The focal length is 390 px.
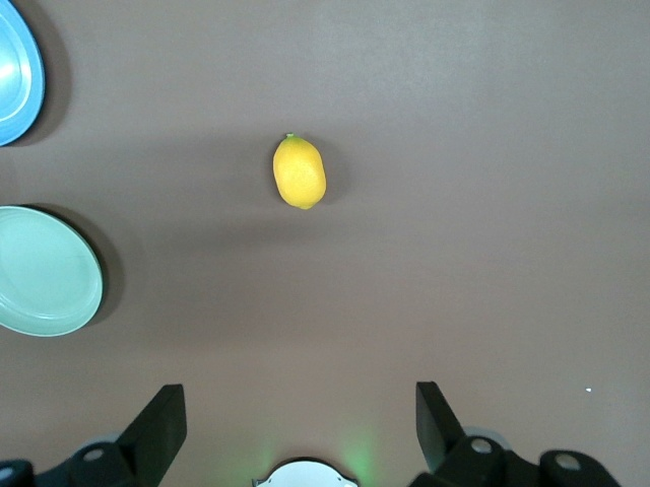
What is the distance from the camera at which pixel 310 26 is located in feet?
1.480

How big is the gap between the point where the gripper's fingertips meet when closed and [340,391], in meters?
0.504

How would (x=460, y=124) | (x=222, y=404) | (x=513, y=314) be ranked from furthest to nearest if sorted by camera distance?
(x=222, y=404), (x=513, y=314), (x=460, y=124)

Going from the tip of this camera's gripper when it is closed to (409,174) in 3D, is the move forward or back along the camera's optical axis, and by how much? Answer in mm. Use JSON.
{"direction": "forward", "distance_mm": 347}

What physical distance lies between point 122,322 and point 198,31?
16.56 inches

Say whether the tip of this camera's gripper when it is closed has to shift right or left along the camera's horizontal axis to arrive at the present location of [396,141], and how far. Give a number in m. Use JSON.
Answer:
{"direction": "right", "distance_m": 0.098}

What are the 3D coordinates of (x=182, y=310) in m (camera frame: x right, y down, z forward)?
(-0.215, 0.098, 0.582)

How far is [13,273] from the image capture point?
1.812 ft

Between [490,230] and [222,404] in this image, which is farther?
[222,404]

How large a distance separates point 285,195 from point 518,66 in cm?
31.7

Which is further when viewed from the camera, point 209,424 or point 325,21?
point 209,424

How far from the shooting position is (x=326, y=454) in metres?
0.683

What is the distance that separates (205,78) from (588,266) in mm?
575

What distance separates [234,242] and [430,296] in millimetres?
291

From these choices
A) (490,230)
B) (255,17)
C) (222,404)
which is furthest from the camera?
(222,404)

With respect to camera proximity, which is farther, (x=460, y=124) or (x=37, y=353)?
(x=37, y=353)

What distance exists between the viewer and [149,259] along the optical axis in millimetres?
553

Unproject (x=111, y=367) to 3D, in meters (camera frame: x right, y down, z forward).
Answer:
(-0.343, 0.195, 0.618)

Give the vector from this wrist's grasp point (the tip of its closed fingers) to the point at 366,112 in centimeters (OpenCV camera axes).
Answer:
(5.9, -22.4, 32.0)

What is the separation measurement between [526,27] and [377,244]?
31.3cm

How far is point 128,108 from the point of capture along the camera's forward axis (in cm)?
48.2

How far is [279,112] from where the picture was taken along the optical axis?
48.4 centimetres

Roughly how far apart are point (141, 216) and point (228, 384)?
0.295 meters

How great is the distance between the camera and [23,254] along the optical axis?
543 millimetres

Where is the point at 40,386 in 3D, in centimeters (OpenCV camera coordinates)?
(-46.6, 22.9, 63.1)

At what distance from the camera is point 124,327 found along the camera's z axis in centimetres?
59.3

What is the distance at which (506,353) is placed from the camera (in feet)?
1.999
